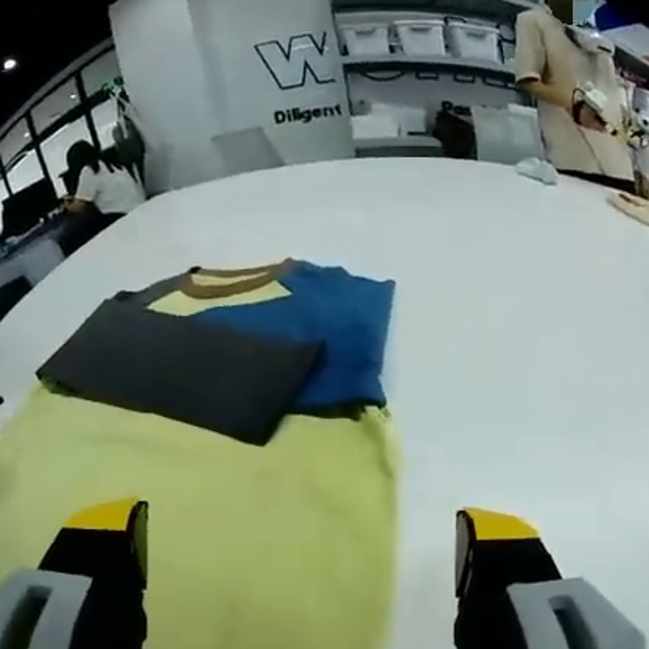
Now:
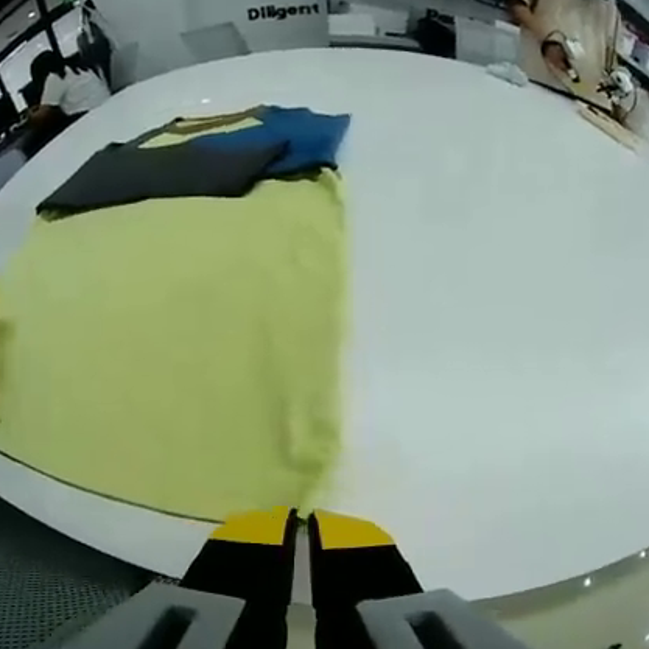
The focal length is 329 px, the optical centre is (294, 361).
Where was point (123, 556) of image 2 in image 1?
out of view
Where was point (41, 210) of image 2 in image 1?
[41, 376]
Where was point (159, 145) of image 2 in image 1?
[171, 312]
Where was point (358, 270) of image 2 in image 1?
[407, 586]
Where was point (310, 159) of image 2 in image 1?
[350, 391]
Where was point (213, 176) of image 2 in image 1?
[230, 397]
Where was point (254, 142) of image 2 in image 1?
[281, 337]
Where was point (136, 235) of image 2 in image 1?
[138, 476]
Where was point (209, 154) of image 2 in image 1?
[225, 350]
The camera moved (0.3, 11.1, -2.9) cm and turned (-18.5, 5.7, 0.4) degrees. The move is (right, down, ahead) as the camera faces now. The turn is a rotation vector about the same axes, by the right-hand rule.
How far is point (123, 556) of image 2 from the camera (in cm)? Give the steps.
In image 1: out of view, so can't triangulate
Depth ≈ 11.8 cm
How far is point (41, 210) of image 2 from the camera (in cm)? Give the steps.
In image 1: (41, 376)
Lens distortion: too large to triangulate
Depth ≈ 26.7 cm
